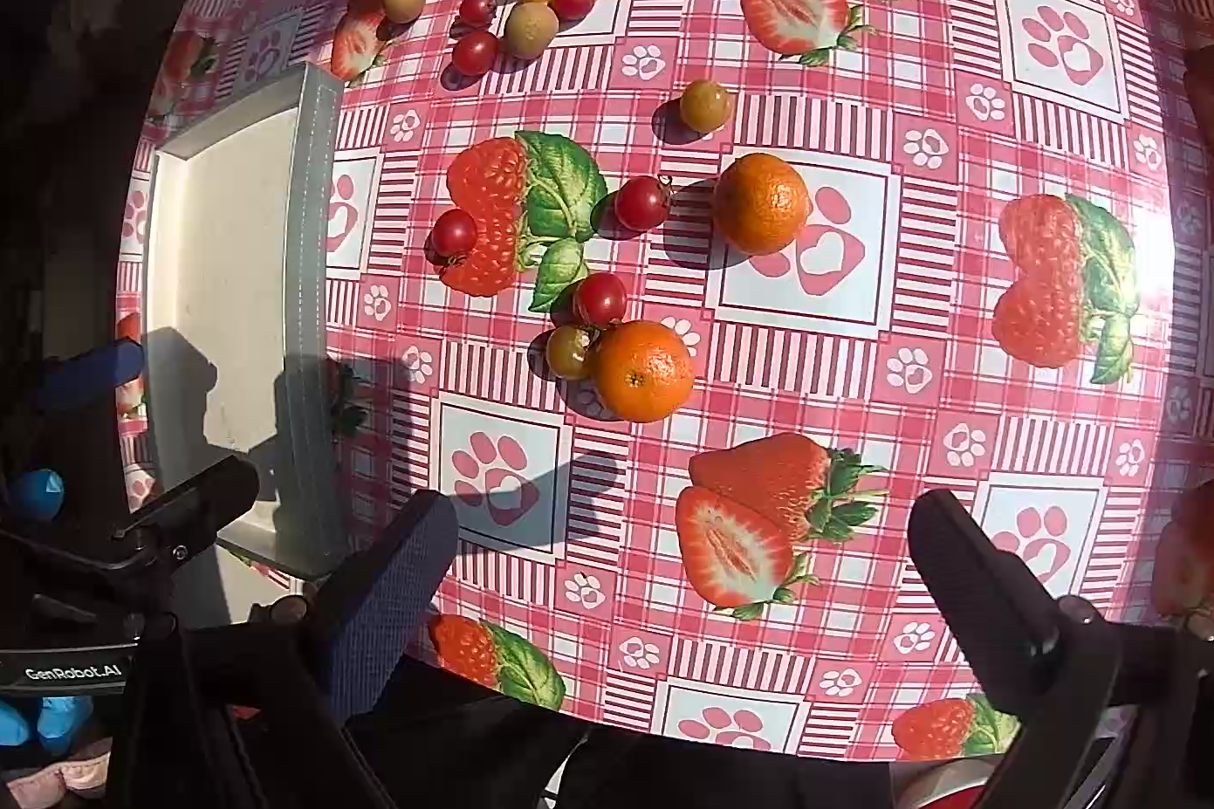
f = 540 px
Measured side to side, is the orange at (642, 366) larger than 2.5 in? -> Nope
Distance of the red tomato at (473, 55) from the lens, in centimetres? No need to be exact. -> About 22 cm
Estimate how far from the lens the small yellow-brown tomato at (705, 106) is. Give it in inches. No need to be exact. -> About 8 in
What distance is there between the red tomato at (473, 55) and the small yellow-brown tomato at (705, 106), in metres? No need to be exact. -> About 0.12 m
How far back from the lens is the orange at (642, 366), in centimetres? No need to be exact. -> About 19 cm
